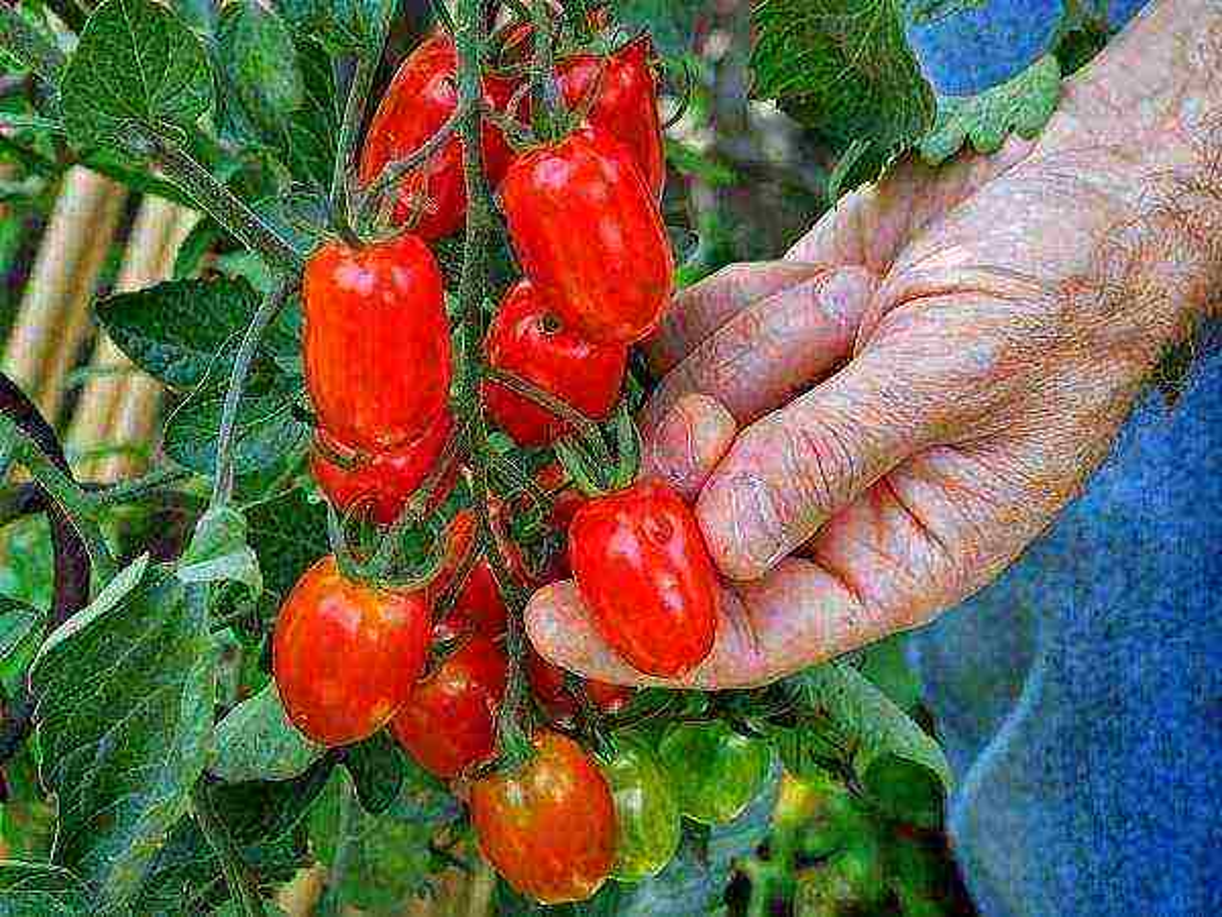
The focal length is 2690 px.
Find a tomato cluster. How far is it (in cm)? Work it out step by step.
Position in the image: (530, 400)
Opposite edges: (500, 45), (512, 883)
Span in pixels = sqrt((512 - 500)^2 + (883 - 45)^2) = 838 px
True span ≈ 20.9 cm
Depth = focal length * true span / span in pixels = 2690 * 20.9 / 838 = 67.1 cm
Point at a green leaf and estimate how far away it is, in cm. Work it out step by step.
Position in the image: (125, 726)
Opposite edges: (100, 909), (145, 559)
Span in pixels = sqrt((145 - 100)^2 + (909 - 559)^2) = 353 px
True span ≈ 8.4 cm
Depth = focal length * true span / span in pixels = 2690 * 8.4 / 353 = 64.0 cm
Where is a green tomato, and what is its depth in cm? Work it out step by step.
Position in the image: (642, 812)
Opposite edges: (632, 740), (648, 877)
Span in pixels = sqrt((648 - 632)^2 + (877 - 740)^2) = 138 px
True span ≈ 3.9 cm
Depth = focal length * true span / span in pixels = 2690 * 3.9 / 138 = 76.0 cm
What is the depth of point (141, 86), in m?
0.619
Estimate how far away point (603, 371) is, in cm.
68.6
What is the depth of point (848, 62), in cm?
69.6
